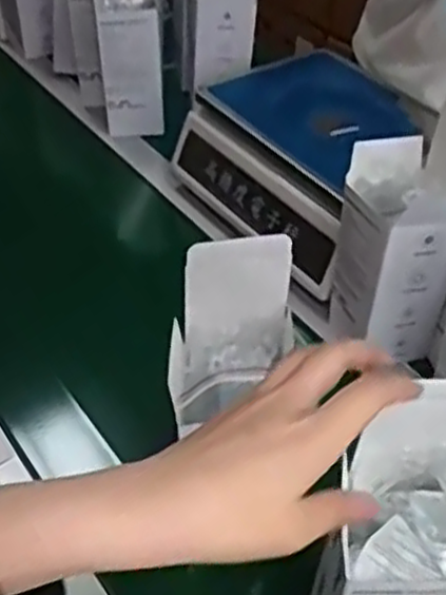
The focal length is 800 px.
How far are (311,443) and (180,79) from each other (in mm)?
871

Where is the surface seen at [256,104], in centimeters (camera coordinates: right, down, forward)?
(3.6, -20.5, 88.0)

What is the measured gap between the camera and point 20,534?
29.8 cm

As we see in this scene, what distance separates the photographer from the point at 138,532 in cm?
30.2

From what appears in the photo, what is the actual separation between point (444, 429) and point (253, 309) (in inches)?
5.68

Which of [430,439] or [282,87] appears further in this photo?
[282,87]

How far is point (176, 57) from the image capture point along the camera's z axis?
113.6 cm

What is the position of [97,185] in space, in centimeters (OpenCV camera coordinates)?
(-20.1, -17.9, 129.2)

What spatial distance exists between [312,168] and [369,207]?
0.18 meters

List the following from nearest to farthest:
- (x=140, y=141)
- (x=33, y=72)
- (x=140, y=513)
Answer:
(x=140, y=513)
(x=140, y=141)
(x=33, y=72)

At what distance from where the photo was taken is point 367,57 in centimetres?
104.0

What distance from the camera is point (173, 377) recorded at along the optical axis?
49.9 centimetres

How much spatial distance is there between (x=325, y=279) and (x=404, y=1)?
0.41 metres

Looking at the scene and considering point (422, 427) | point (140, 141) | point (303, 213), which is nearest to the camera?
point (422, 427)

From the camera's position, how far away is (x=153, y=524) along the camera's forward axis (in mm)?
304

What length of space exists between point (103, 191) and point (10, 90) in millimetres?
210

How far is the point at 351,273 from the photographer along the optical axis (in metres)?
0.73

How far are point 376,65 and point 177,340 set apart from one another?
64.1 centimetres

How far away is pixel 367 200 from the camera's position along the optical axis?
69.2cm

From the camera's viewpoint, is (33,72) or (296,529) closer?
(296,529)

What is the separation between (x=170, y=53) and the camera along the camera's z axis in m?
1.14

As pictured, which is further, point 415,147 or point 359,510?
point 415,147

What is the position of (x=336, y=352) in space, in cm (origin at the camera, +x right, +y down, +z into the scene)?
(5.1, 2.5, 36.2)
